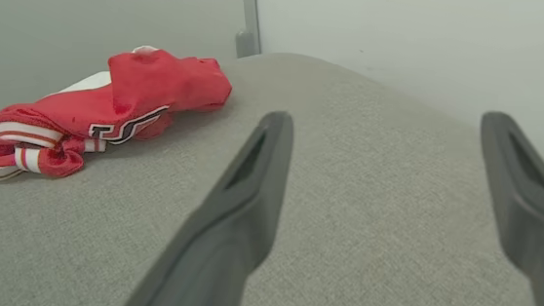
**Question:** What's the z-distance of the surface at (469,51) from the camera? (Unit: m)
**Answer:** That's 0.634 metres.

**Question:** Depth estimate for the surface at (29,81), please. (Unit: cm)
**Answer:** That's 89.3 centimetres.

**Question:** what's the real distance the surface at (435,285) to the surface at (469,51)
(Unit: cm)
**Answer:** ~44.0 centimetres

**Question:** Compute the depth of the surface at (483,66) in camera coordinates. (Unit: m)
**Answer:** 0.624 metres, roughly.

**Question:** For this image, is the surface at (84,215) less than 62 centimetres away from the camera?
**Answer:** Yes

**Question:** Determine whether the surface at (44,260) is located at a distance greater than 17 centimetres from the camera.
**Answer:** Yes

